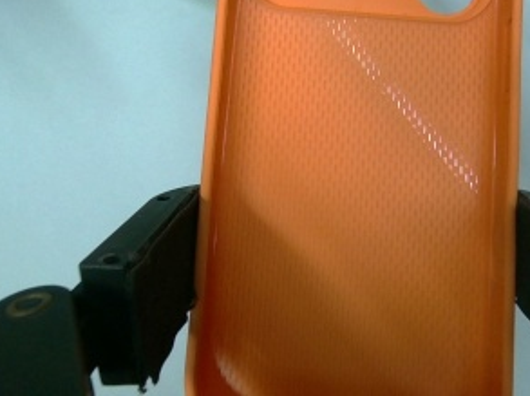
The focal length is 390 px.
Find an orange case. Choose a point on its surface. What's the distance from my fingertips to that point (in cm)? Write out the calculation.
Where the fingertips would meet: at (343, 202), depth ≈ 11.2 cm
Orange case: at (357, 273), depth ≈ 8.6 cm
Forward = object depth - fingertip depth = 8.6 - 11.2 = -2.6 cm
Right of the fingertips ≈ 0.1 cm
Down from the fingertips ≈ 1.4 cm
Distance = sqrt(forward^2 + right^2 + down^2) = sqrt((-2.6)^2 + 0.1^2 + 1.4^2) = 3.0 cm
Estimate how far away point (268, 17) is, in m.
0.09
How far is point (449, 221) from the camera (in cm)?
8.6
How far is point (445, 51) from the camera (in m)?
0.09
